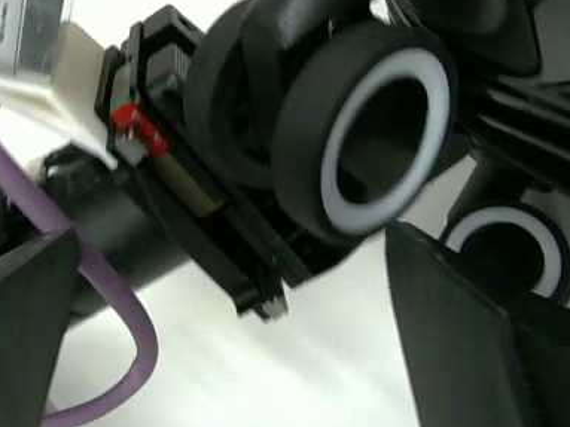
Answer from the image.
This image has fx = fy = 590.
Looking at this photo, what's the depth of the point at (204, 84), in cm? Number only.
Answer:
15.7
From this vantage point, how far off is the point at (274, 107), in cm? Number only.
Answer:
14.9
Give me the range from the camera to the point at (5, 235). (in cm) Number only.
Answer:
20.0
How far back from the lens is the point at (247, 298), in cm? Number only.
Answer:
21.4
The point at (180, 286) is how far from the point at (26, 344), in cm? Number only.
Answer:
27.9
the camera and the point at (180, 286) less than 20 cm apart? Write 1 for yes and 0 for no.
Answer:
0
